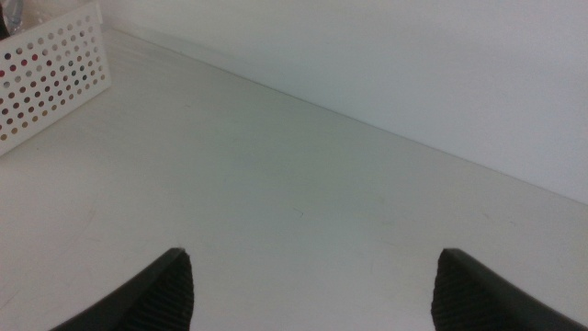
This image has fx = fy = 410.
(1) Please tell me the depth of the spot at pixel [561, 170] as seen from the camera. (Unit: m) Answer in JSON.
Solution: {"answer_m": 0.54}
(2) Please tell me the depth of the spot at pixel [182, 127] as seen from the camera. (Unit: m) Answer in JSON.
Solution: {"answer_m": 0.64}
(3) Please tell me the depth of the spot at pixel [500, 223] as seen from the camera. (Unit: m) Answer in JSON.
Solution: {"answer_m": 0.52}
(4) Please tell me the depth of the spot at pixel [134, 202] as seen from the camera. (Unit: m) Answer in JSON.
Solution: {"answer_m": 0.53}
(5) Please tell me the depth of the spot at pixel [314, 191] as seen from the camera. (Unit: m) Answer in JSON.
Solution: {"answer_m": 0.55}
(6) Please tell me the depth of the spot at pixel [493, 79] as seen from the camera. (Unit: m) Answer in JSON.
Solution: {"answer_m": 0.52}
